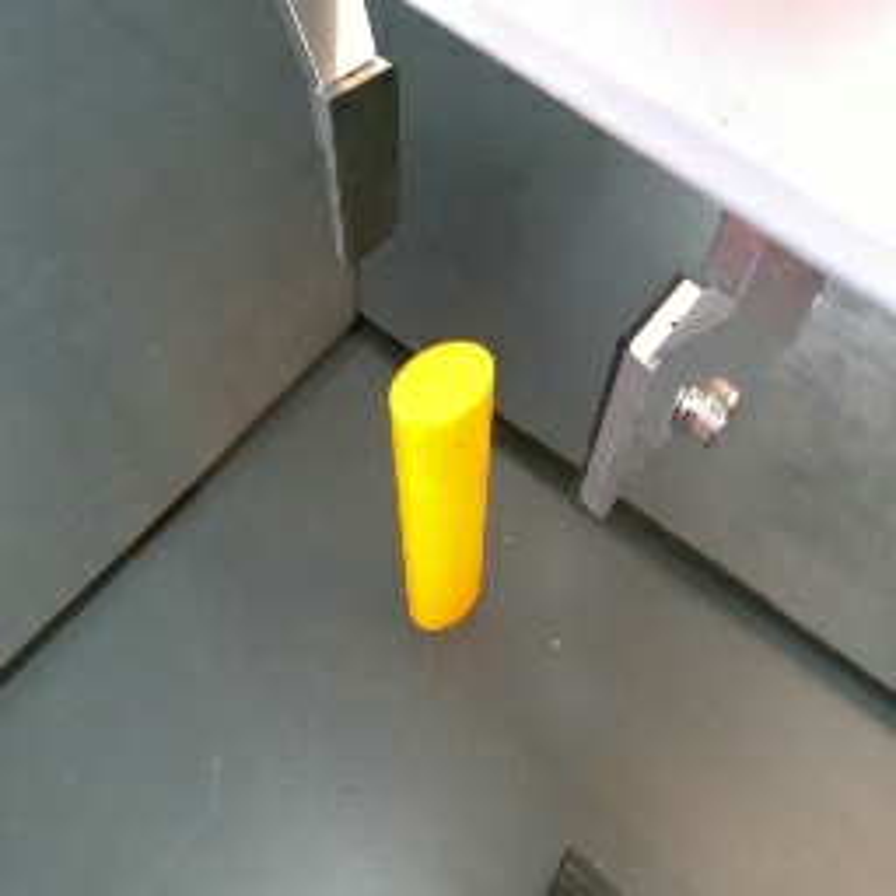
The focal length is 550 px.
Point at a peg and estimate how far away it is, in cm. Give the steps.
Position in the image: (442, 488)
Opposite edges: (442, 344), (442, 628)
Apparent span = 628 - 344 = 284 px
True span ≈ 10.0 cm
Distance = focal length * true span / apparent span = 550 * 10.0 / 284 = 19.4 cm
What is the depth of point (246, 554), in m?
0.26
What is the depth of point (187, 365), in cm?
26.9
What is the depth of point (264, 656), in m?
0.23
